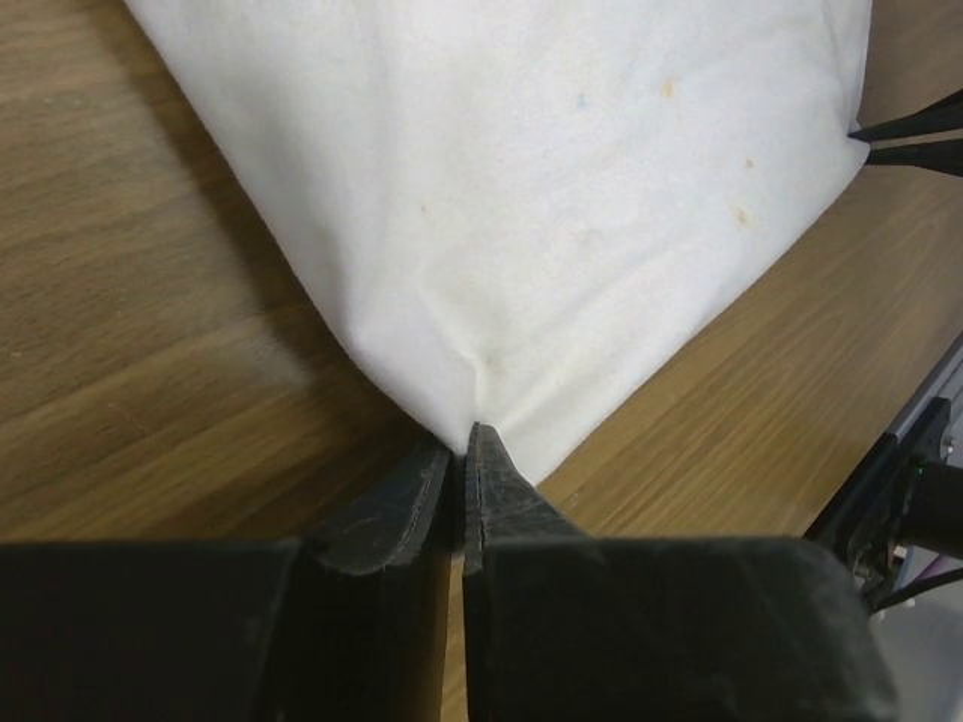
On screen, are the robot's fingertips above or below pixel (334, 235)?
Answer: below
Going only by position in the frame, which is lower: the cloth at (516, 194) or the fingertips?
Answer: the fingertips
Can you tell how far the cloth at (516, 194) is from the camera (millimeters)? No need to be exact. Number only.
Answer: 154
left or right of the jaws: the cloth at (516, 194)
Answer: right
